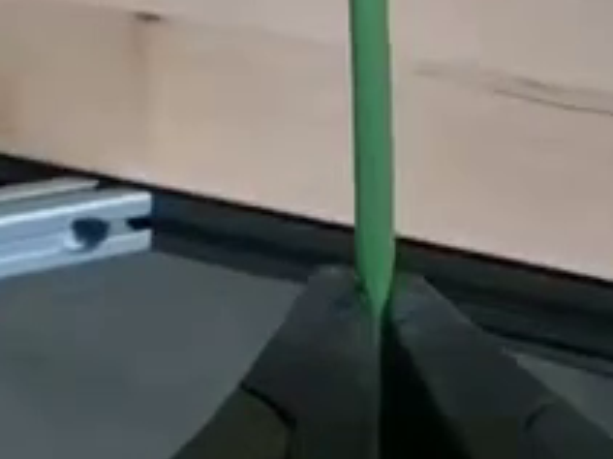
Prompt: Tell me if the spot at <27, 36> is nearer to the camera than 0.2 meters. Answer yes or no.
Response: no

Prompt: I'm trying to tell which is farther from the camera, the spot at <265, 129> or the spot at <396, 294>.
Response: spot at <265, 129>

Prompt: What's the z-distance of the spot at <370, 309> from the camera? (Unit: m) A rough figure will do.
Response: 0.09

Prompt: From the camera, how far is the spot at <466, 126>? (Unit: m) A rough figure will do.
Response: 0.24

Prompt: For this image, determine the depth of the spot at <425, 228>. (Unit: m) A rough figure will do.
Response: 0.26

